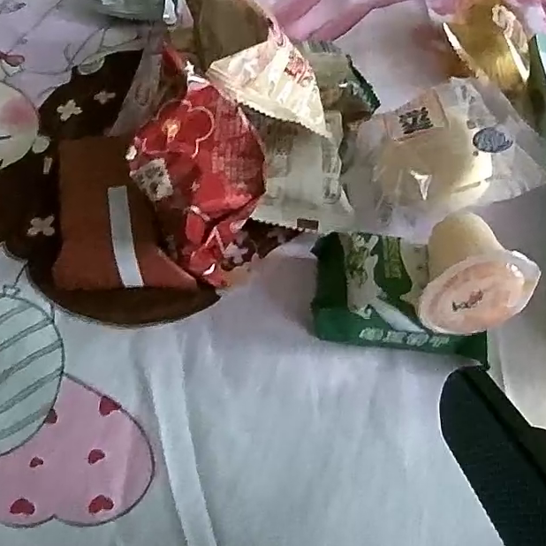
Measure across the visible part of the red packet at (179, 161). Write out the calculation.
Actual size ≈ 5.2 cm
Edges: (131, 144), (263, 191)
Apparent size = √((263 − 131)² + (191 − 144)²) = 140 px
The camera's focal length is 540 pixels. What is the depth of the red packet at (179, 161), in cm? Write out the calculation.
Distance = focal length × actual size / apparent size = 540 × 5.2 / 140 = 20.1 cm
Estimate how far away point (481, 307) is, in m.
0.186
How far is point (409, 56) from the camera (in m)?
0.330
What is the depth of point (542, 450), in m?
0.071
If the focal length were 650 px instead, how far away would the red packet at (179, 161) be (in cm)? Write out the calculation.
Distance = focal length × actual size / apparent size = 650 × 5.2 / 140 = 24.1 cm
